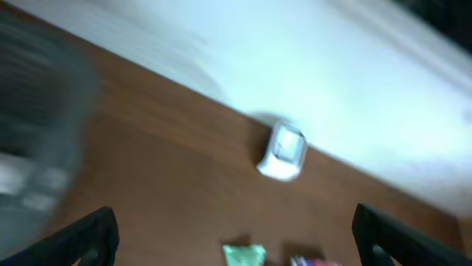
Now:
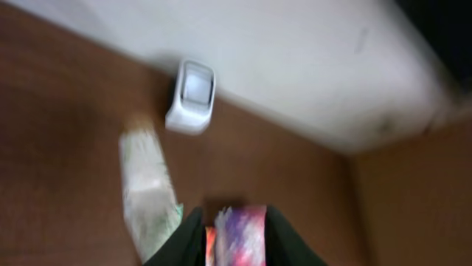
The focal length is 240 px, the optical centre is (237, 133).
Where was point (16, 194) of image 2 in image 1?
[154, 214]
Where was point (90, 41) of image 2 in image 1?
[210, 101]
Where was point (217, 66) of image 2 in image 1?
[308, 124]
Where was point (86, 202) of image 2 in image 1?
[193, 228]
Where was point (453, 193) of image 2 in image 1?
out of view
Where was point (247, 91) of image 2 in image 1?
[334, 145]
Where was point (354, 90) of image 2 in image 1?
[462, 159]
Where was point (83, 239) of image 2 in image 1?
[188, 257]
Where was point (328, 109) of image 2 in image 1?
[426, 172]
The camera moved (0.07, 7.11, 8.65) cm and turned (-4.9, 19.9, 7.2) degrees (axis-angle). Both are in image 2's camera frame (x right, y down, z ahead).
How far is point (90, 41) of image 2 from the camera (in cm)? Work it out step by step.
In image 1: (210, 101)
Lens distortion: small
Corrected for the turn = (210, 101) rotated by (4.9, -19.9, -7.2) degrees = (111, 85)
Shift in y = 85 − 41 = 44 px
Pixels from centre = 85 − 133 = -48 px
Depth = (focal length × move down − pixels from centre × move ahead) / shift = (240 × 7.11 − (-48) × 8.65) / 44 = (1706.4 − (-415.2)) / 44 = 2121.6 / 44 = 48.2 cm
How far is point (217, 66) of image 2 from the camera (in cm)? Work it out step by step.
In image 1: (308, 124)
Lens distortion: small
Corrected for the turn = (308, 124) rotated by (4.9, -19.9, -7.2) degrees = (220, 101)
Shift in y = 101 − 66 = 35 px
Pixels from centre = 101 − 133 = -32 px
Depth = (focal length × move down − pixels from centre × move ahead) / shift = (240 × 7.11 − (-32) × 8.65) / 35 = (1706.4 − (-276.8)) / 35 = 1983.2 / 35 = 56.7 cm
